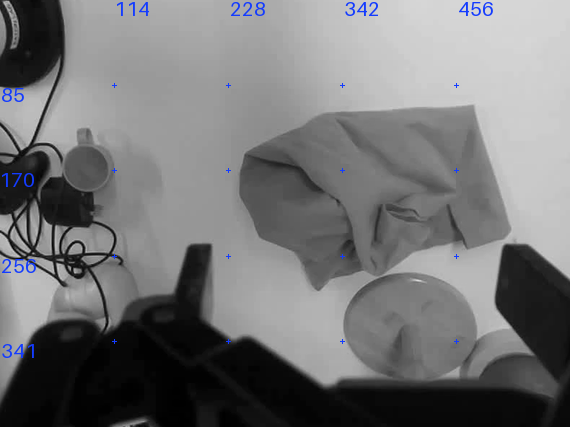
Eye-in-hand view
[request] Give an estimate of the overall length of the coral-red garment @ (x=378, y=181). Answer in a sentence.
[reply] I make the coral-red garment @ (x=378, y=181) about 26.6 centimeters.
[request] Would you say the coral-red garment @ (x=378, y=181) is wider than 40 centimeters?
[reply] no
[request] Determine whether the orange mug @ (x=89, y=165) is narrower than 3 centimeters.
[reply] no
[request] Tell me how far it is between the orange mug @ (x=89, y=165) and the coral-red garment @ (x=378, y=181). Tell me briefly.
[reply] About 35.7 centimeters apart.
